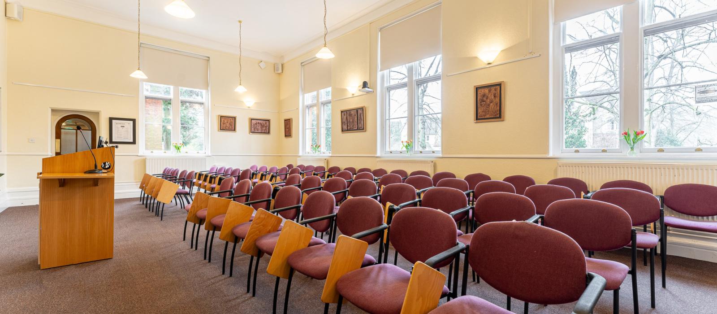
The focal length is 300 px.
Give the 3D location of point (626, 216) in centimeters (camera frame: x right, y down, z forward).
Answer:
(171, 38, 192)

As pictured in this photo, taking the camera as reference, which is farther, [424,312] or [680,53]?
[680,53]

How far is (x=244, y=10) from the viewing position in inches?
277

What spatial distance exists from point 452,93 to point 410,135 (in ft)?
4.37

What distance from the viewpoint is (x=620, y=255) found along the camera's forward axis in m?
3.25

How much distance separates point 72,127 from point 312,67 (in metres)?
6.12

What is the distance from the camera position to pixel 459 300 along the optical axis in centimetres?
145

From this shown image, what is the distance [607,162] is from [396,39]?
450cm

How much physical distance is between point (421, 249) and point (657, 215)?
221cm

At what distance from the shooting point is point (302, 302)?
2307mm

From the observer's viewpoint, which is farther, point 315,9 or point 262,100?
point 262,100

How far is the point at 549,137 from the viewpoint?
4.39m

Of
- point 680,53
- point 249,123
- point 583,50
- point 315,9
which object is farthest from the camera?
point 249,123

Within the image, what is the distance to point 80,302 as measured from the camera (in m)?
2.31

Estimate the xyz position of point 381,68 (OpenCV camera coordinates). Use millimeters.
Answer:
(522, -2033, 6953)

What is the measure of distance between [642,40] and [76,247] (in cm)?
690

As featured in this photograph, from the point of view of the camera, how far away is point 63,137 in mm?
7160

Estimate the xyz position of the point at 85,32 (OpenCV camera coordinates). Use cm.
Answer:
(-645, -294, 711)

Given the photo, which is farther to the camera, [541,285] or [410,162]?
[410,162]

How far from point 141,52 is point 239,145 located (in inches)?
136

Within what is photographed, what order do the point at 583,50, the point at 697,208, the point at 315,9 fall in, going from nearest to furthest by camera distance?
1. the point at 697,208
2. the point at 583,50
3. the point at 315,9

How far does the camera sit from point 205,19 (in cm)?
748

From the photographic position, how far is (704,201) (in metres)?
2.99
